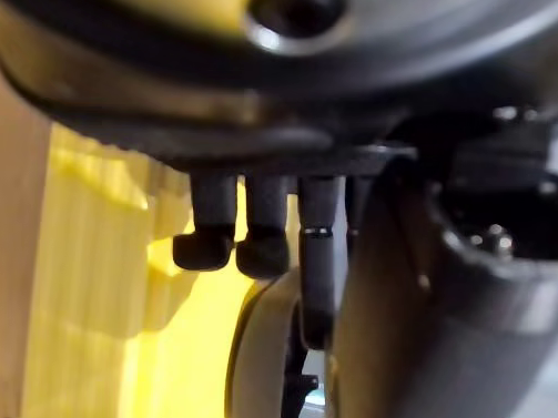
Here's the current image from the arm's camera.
Q1. How far is pixel column 150, row 154 from me, looking through this camera? Measure in cm. No need to be exact.
A1. 7 centimeters

Q2. How far is pixel column 384, row 49 from me, looking through this camera? Measure in cm. No need to be exact.
A2. 4 centimeters

Q3. How far is pixel column 193, row 244 from me, looking through this camera? Measure in cm. No need to be exact.
A3. 12 centimeters

Q4. How far is pixel column 28, row 95 from me, looking through this camera? Measure in cm. No need to be exact.
A4. 6 centimeters

